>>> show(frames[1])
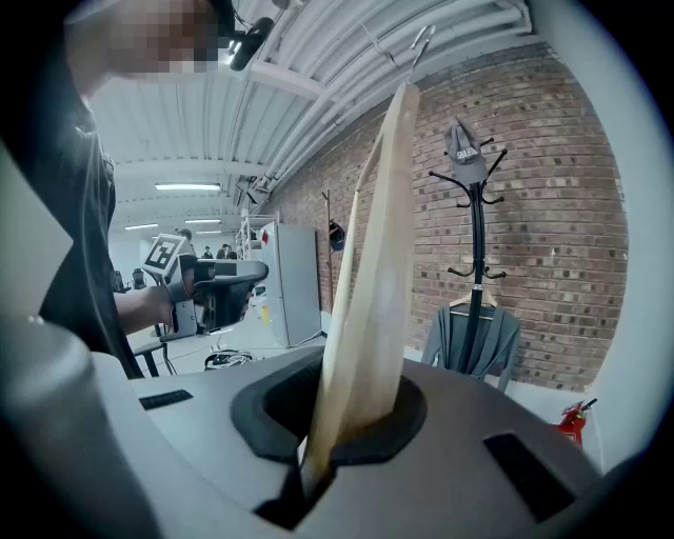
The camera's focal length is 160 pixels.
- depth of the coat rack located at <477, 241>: 0.56 metres
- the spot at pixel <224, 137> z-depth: 1.65 metres
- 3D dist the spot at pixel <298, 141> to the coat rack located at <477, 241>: 2.14 metres
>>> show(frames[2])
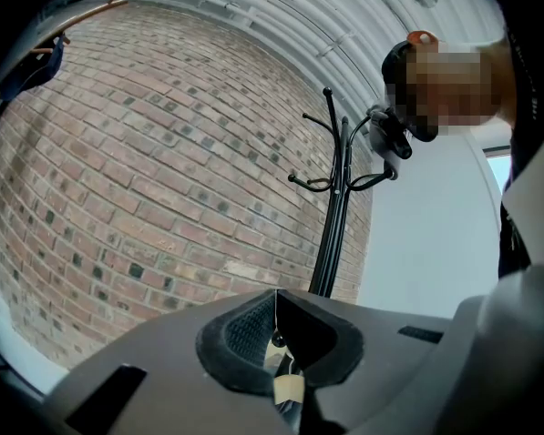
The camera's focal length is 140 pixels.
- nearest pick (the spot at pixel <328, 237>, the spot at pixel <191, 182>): The spot at pixel <328, 237>
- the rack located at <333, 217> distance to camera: 0.30 metres
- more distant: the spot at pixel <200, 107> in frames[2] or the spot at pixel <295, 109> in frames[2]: The spot at pixel <295, 109> in frames[2]
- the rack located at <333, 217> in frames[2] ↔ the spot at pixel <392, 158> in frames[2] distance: 0.19 metres
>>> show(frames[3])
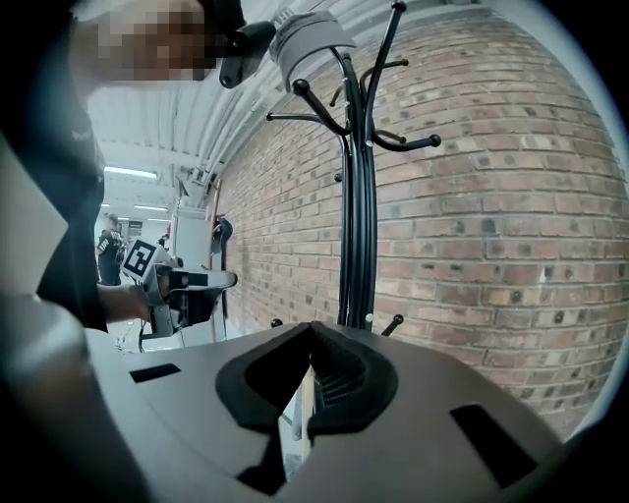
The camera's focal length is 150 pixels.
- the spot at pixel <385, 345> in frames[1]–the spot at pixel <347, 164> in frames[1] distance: 1.83 metres
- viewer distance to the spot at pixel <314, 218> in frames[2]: 0.68 metres
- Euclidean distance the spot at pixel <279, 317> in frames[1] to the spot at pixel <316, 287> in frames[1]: 0.60 metres
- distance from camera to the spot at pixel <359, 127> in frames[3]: 0.19 metres
